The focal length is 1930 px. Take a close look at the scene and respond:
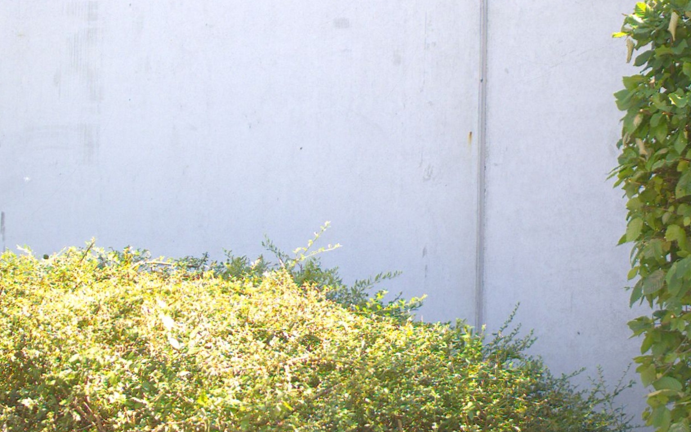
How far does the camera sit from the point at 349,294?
25.2 feet

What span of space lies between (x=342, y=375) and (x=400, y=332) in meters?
0.85

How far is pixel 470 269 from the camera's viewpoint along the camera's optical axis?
24.5 feet

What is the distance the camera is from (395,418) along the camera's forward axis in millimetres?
5283

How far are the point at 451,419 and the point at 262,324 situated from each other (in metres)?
1.03

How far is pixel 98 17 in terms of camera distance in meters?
8.48

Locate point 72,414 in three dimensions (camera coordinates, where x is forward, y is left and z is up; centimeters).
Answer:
(514, 73, -53)

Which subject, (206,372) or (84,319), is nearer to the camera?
(206,372)

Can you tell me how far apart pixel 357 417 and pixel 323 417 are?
288 millimetres

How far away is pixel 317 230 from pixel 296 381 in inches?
104

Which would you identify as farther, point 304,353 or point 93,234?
point 93,234

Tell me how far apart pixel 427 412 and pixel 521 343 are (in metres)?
2.06

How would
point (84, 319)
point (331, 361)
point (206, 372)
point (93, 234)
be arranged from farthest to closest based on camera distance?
point (93, 234)
point (84, 319)
point (331, 361)
point (206, 372)

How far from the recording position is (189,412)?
506cm

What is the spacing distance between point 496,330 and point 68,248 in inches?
84.2

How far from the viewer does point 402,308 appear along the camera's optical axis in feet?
24.5

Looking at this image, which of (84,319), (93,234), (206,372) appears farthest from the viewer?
(93,234)

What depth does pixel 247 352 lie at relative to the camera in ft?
18.0

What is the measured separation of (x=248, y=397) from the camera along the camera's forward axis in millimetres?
4995

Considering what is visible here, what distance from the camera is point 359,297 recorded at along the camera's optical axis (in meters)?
7.72

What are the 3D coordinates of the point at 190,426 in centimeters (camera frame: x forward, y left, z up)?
(504, 41, -55)

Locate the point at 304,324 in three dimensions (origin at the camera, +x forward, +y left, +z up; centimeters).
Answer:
(609, 13, -34)
